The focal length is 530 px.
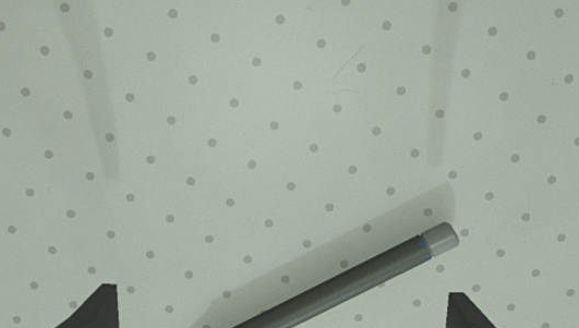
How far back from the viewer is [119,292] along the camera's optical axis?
0.597 feet

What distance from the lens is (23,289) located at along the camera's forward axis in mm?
180

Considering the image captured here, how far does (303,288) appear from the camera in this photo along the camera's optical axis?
0.184m

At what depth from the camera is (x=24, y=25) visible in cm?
16.2

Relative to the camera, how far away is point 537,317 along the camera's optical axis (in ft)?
0.624

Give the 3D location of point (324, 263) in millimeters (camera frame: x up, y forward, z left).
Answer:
(-34, 183, -12)

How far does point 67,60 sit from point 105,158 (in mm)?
33

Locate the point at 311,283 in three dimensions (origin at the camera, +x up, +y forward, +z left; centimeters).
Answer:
(-4.2, 18.4, -0.7)

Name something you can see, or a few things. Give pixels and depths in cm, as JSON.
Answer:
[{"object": "pen", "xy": [327, 295], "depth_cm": 17.6}]

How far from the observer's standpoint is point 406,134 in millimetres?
174

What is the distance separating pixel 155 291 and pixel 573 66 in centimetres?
15.7

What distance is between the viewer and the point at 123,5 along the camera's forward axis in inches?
6.37

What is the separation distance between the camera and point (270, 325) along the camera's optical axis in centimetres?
17.7
